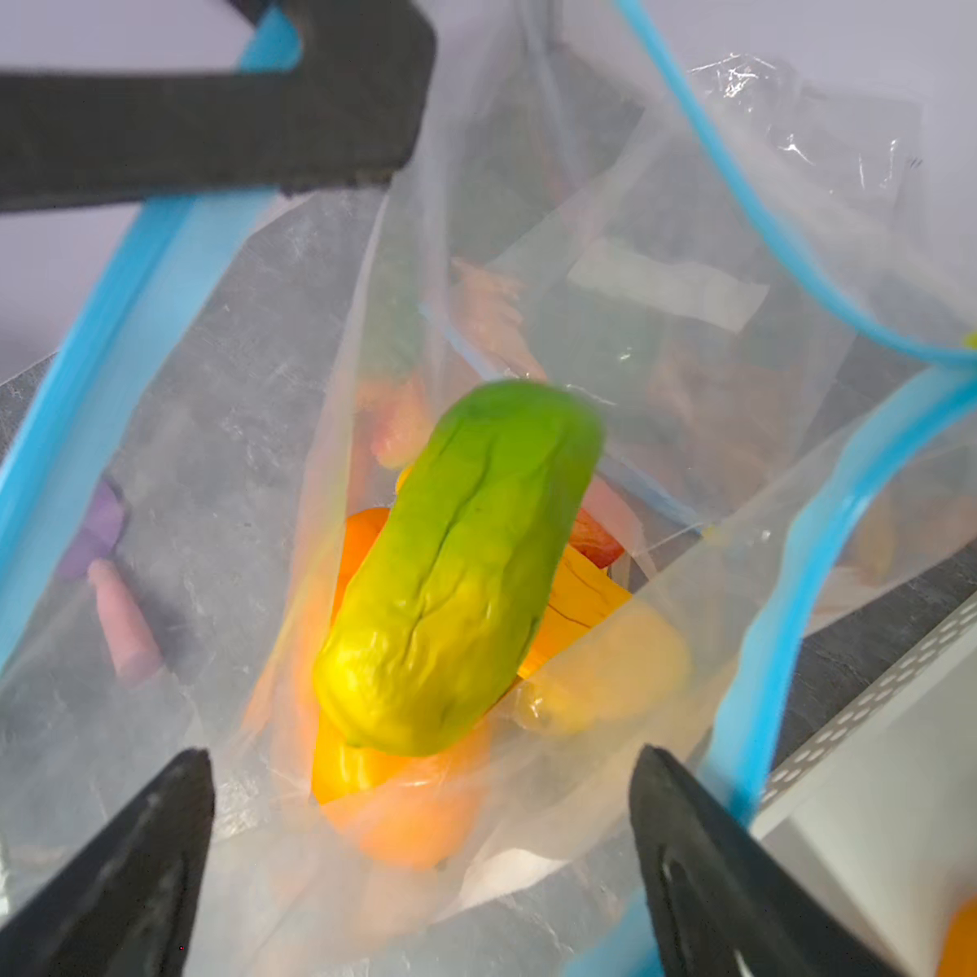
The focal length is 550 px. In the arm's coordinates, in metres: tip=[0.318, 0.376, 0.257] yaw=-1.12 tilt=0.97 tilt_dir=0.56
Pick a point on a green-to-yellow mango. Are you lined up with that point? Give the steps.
Green-to-yellow mango: pixel (447, 592)
Going straight down, the gripper lands at: (487, 796)
Error right in the image ≈ 0.003 m
Error up in the image ≈ 0.041 m
Image right, in the arm's axes = (cos(yaw), sin(yaw)) = (cos(-1.12), sin(-1.12)) = (0.436, -0.900)
Image up, in the arm's axes = (-sin(yaw), cos(yaw)) = (0.900, 0.436)
Move = error right × image right + error up × image up = 0.003 × (0.436, -0.900) + 0.041 × (0.900, 0.436) = (0.038, 0.015) m
Goal = tip + move = (0.318, 0.376) + (0.038, 0.015) = (0.356, 0.391) m
Distance to move = √(0.038² + 0.015²) = 0.041 m
Lined up (within 0.02 m)? 0.041 ≥ 0.02, so no
